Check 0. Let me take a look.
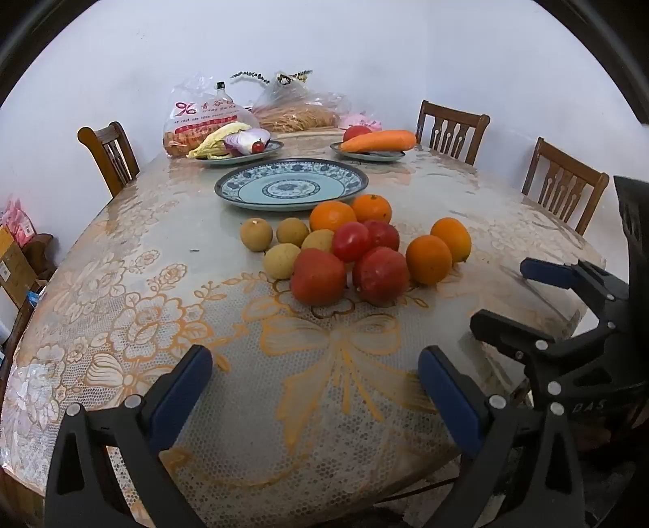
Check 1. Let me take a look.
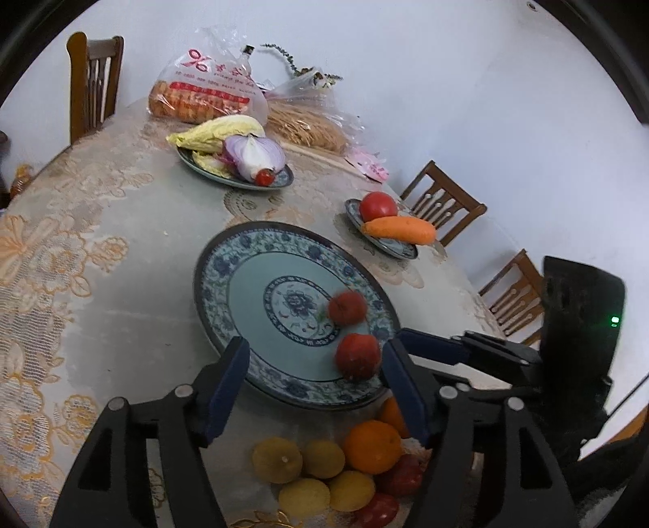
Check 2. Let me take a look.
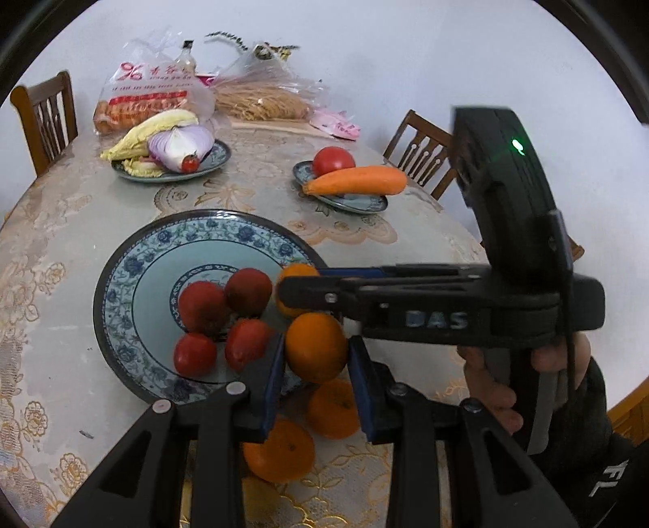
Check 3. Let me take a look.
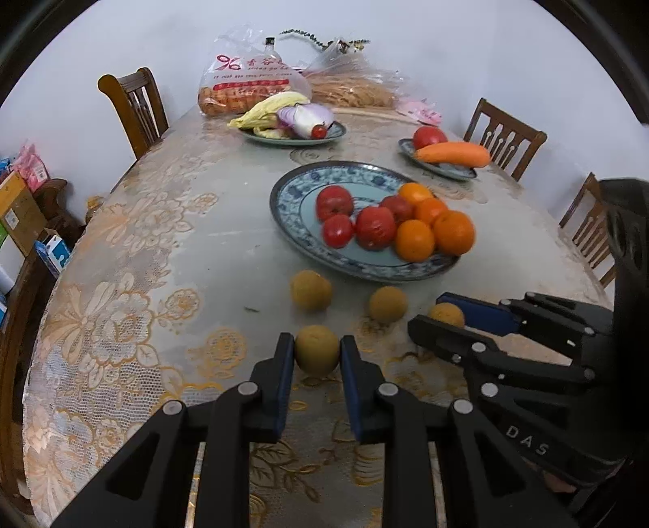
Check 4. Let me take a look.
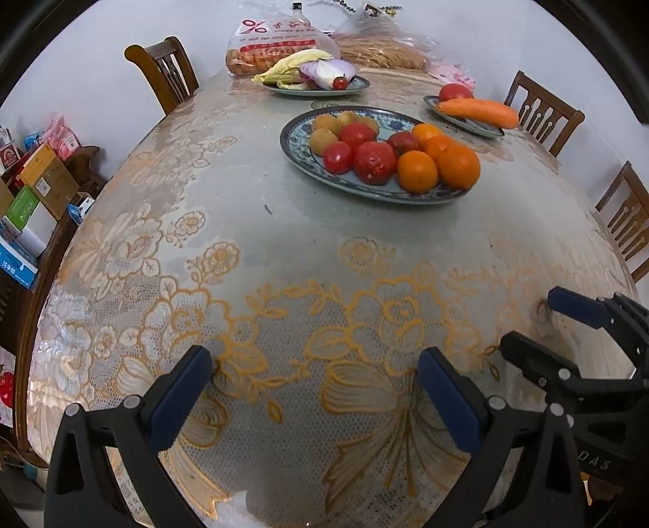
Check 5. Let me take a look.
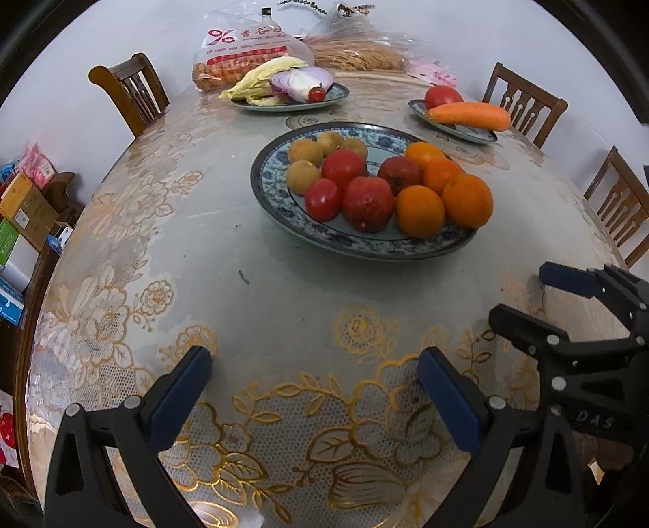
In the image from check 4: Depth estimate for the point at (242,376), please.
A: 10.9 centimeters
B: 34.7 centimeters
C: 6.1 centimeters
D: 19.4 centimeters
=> A: 10.9 centimeters
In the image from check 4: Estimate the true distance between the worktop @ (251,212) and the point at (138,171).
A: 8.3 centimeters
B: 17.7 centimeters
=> B: 17.7 centimeters
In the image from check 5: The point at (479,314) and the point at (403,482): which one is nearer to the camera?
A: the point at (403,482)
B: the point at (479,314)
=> A: the point at (403,482)
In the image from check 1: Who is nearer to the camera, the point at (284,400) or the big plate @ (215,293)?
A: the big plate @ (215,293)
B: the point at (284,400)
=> B: the point at (284,400)
